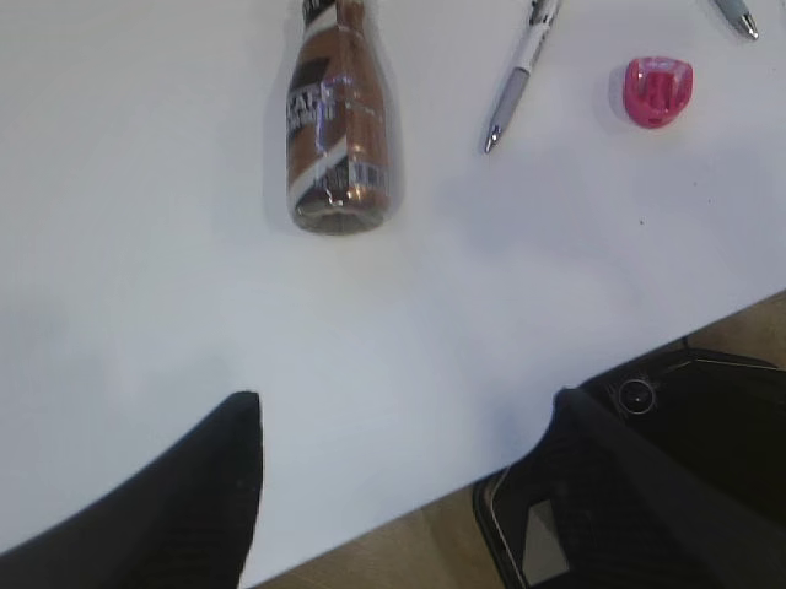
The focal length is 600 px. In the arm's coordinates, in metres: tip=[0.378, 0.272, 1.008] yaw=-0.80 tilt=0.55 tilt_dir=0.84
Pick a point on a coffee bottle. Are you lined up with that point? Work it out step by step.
Coffee bottle: pixel (337, 141)
Spot straight below the gripper: (416, 399)
Error right in the picture ≈ -0.043 m
Error up in the picture ≈ 0.138 m
Picture right, in the arm's axes = (cos(yaw), sin(yaw)) = (cos(-0.80), sin(-0.80)) = (0.697, -0.717)
Picture up, in the arm's axes = (-sin(yaw), cos(yaw)) = (0.717, 0.697)
Move = error right · picture right + error up · picture up = -0.043 · (0.697, -0.717) + 0.138 · (0.717, 0.697) = (0.069, 0.127) m
Goal = tip + move = (0.378, 0.272) + (0.069, 0.127) = (0.447, 0.399) m
Distance to move = √(0.069² + 0.127²) = 0.145 m
Lined up (within 0.02 m)? 0.145 ≥ 0.02, so no
